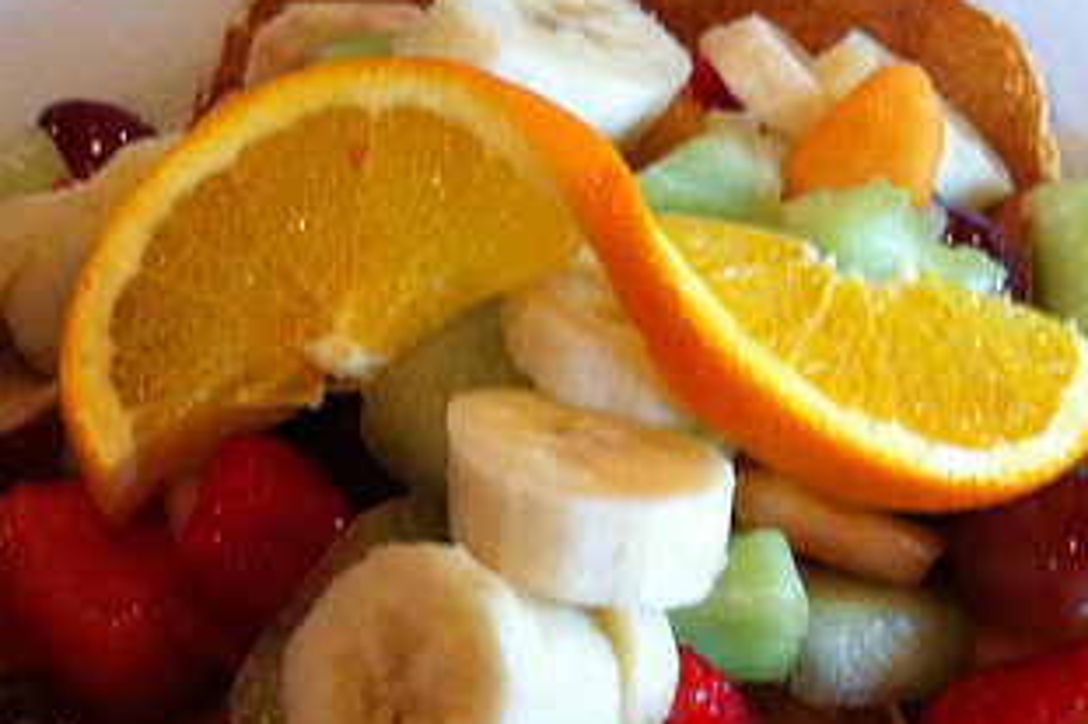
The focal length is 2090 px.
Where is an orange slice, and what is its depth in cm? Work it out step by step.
Location: (313, 250)
Edges: (68, 396), (557, 110)
Apparent span = sqrt((557 - 68)^2 + (396 - 110)^2) = 566 px
Actual span: about 7.1 cm
Distance from the camera = focal length * actual span / apparent span = 2090 * 7.1 / 566 = 26.2 cm
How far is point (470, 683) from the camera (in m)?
0.24
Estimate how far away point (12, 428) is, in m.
0.29
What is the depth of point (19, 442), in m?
0.29
